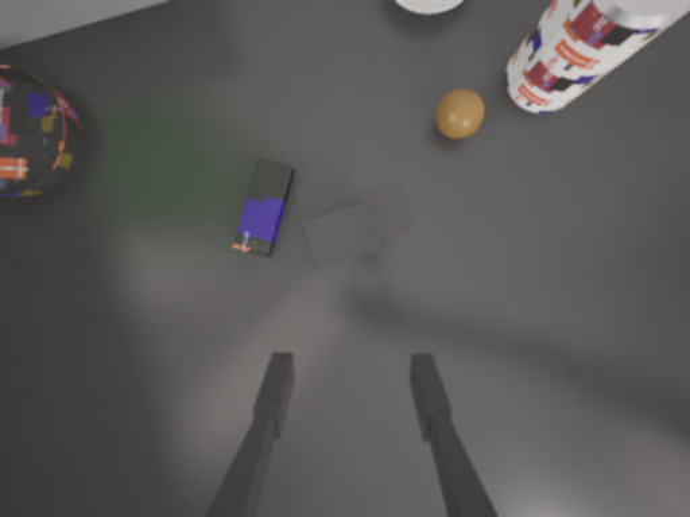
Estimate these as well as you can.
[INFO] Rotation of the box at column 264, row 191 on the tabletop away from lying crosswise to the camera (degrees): 74
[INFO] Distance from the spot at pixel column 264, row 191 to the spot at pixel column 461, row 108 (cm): 19
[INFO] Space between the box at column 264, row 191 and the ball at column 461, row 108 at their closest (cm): 14
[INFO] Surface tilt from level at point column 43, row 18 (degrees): 90
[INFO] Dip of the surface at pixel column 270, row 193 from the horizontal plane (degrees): 0
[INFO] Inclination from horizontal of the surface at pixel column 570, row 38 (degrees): 90
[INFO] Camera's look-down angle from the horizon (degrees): 86
